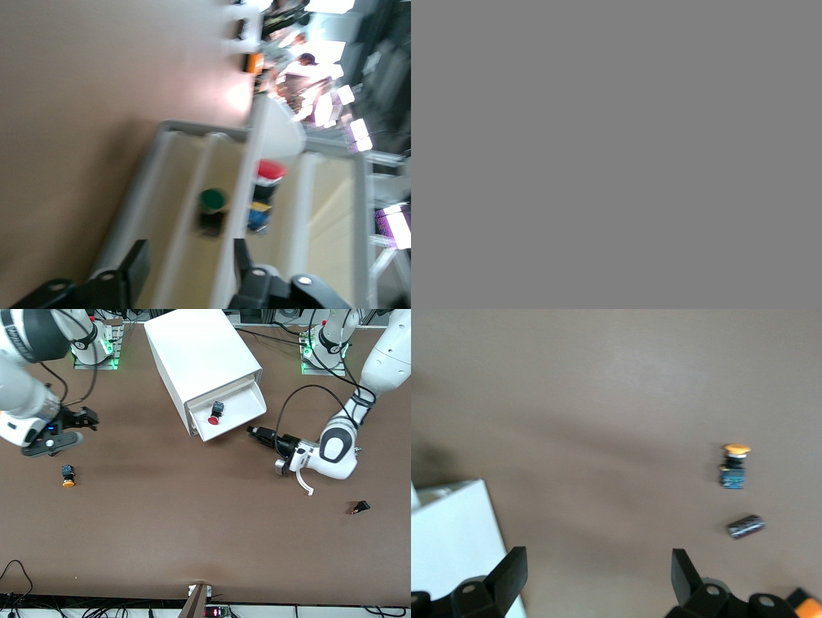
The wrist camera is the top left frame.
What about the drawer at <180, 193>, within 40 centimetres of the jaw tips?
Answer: Yes
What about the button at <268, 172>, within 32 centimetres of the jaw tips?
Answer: Yes
